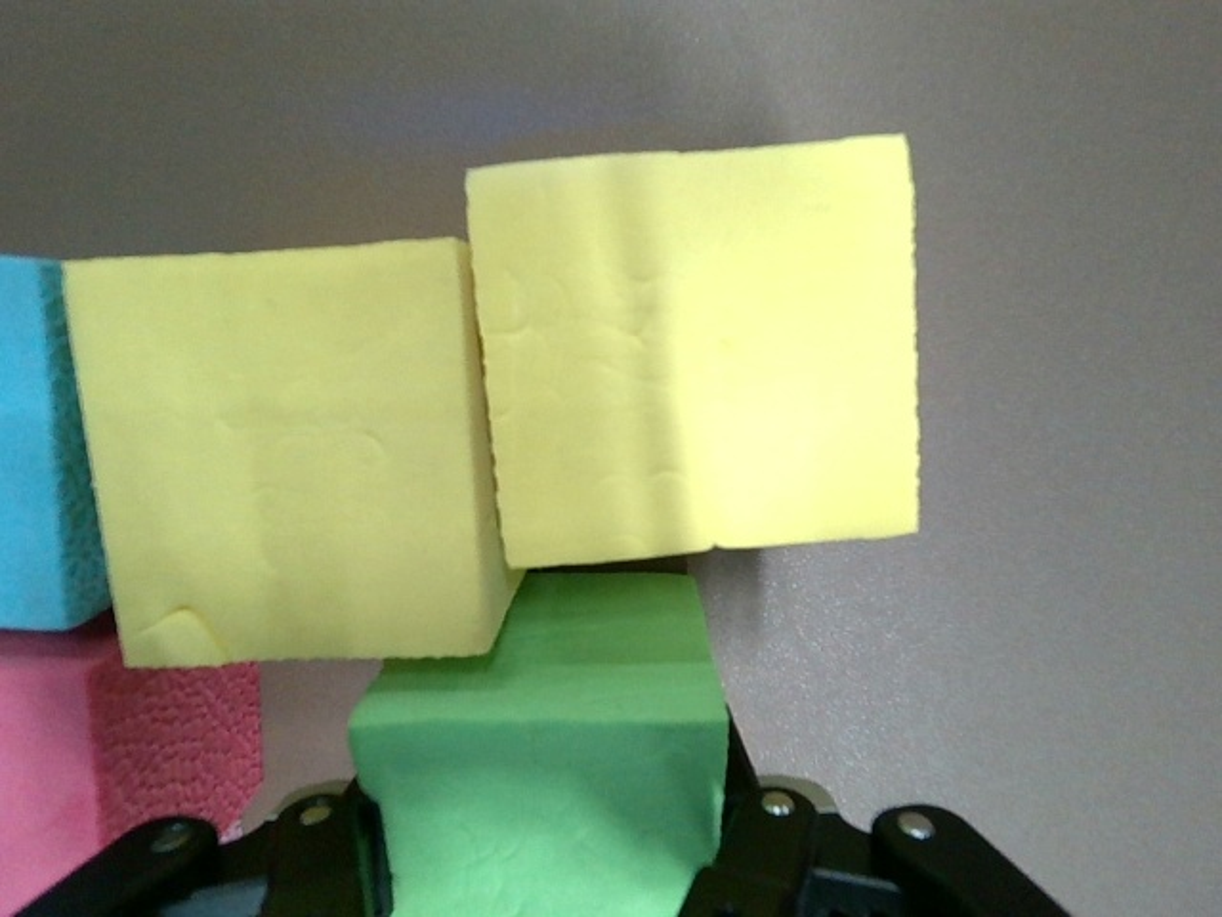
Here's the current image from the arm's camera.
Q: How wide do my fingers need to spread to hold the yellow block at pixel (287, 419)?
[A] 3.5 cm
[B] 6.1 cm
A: B
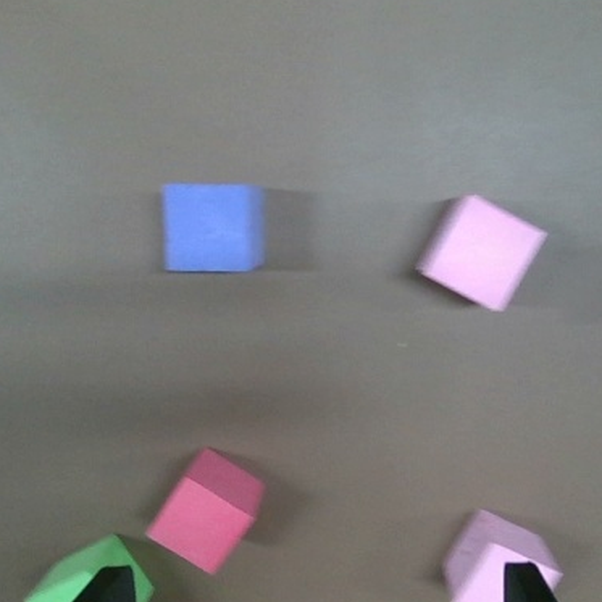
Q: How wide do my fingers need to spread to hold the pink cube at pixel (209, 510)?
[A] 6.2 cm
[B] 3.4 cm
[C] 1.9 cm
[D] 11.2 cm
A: A
